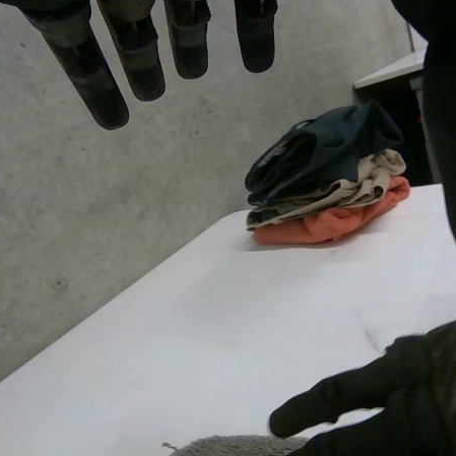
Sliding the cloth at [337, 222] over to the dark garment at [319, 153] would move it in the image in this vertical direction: up.
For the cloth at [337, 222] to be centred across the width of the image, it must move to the left.
